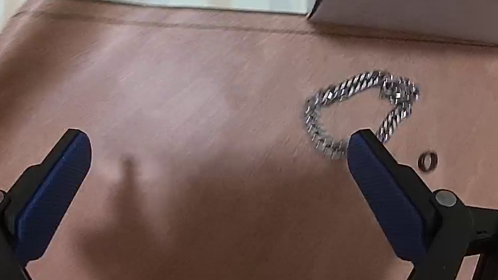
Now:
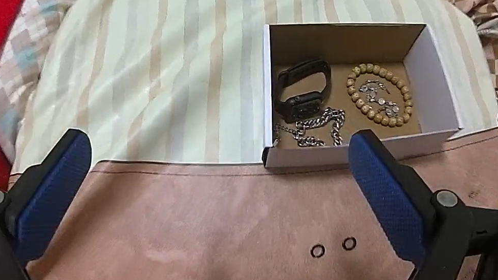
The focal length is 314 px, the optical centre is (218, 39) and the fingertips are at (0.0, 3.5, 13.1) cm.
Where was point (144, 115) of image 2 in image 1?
out of view
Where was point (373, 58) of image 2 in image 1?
out of view
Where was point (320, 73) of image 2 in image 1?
out of view
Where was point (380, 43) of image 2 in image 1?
out of view
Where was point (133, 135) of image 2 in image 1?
out of view
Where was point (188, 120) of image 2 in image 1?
out of view
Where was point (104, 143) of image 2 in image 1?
out of view
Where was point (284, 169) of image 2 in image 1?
[339, 27]
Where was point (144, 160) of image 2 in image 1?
out of view
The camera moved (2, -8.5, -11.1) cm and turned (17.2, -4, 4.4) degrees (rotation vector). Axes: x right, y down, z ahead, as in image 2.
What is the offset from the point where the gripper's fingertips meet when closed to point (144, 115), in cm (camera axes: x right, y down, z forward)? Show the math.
Same point in image 1: out of view, so can't triangulate
Estimated depth ≈ 29.6 cm
Right of the camera ≈ -7.3 cm
Down from the camera ≈ 7.4 cm
Offset = (right, down, depth) - fingertips = (-7.3, 7.4, 29.6) - (0.0, 3.5, 13.1) = (-7.3, 3.9, 16.5) cm
Between the fingers? no
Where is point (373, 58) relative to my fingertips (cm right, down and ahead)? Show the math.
Same point in image 1: out of view, so can't triangulate
Estimated depth ≈ 31.8 cm
Right of the camera ≈ 17.2 cm
Down from the camera ≈ 2.1 cm
Offset = (right, down, depth) - fingertips = (17.2, 2.1, 31.8) - (0.0, 3.5, 13.1) = (17.2, -1.4, 18.7) cm
Between the fingers? no
